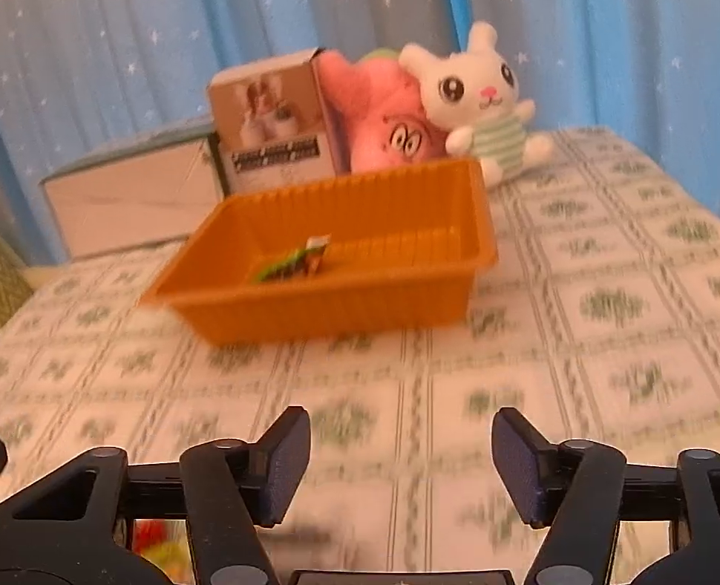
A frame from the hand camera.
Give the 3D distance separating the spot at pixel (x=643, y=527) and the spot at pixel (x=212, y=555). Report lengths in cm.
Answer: Measured point to point, the spot at pixel (x=643, y=527) and the spot at pixel (x=212, y=555) are 23.4 cm apart.
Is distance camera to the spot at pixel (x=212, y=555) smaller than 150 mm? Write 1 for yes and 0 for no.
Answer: 1
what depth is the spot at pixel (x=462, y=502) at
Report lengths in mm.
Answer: The camera is separated from the spot at pixel (x=462, y=502) by 282 mm.
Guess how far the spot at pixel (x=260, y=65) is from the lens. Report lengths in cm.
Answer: The camera sees the spot at pixel (x=260, y=65) at a depth of 64.3 cm.
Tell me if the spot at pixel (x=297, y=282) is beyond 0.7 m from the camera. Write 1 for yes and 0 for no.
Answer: 0
